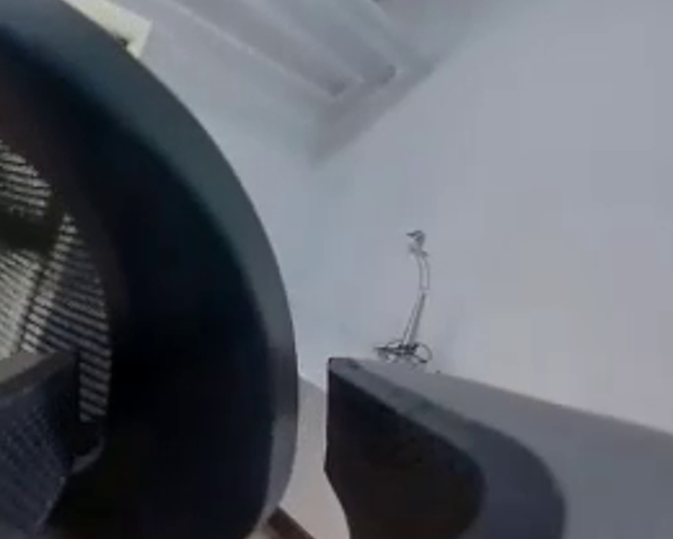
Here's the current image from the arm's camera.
> Need depth of point (286, 66) from the camera.
1.62 metres
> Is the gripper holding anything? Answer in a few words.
Nothing that can be seen.
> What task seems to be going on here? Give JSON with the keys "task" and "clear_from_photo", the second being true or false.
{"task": "unknown", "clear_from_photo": false}
> I'm trying to tell which is farther from the camera, point (187, 395) or point (291, 537).
point (291, 537)
> Tell me the distance from the camera to point (205, 125).
1.42 metres
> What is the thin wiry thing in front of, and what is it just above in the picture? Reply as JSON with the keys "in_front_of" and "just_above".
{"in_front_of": "pale wall", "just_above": "edge of a dark and grey object"}
> which is deeper point (534, 377) or the spot at (187, 301)
point (534, 377)
